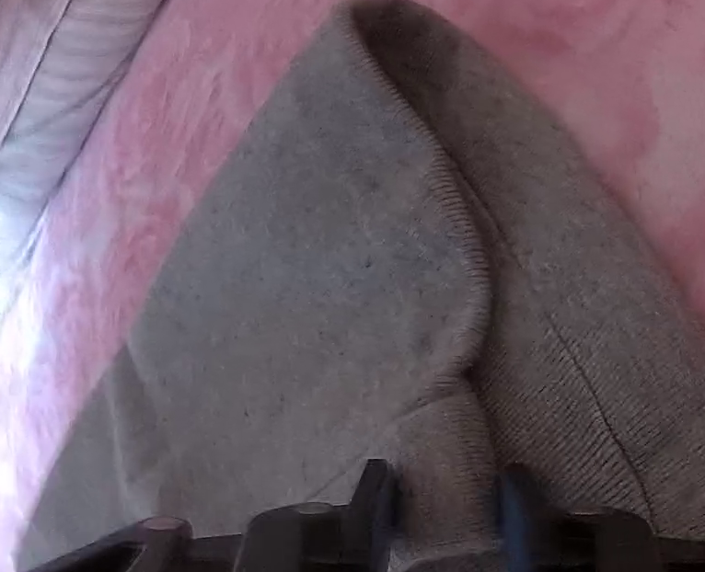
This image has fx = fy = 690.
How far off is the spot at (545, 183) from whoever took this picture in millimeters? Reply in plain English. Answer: I'd estimate 163 millimetres.
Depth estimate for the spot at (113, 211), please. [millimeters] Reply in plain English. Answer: That's 452 millimetres.
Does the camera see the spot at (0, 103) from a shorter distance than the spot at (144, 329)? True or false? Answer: False.
